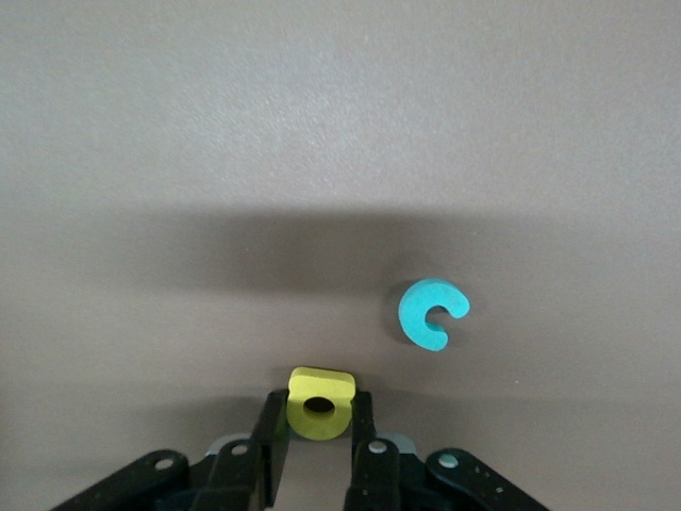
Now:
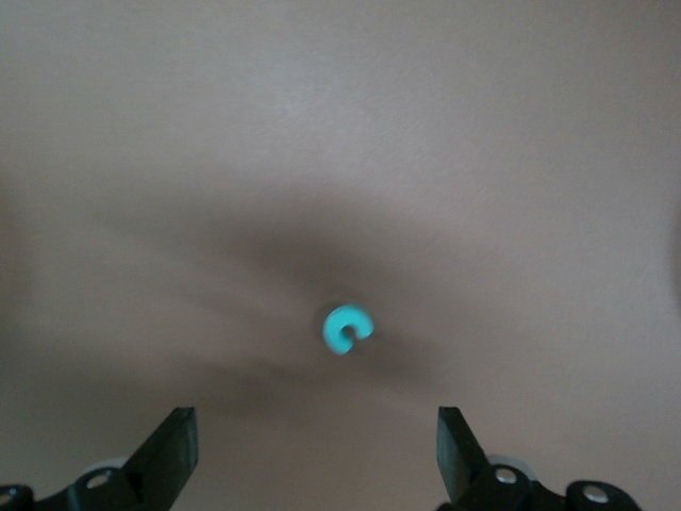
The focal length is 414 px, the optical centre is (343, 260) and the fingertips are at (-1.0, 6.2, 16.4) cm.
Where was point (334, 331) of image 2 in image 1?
[417, 320]
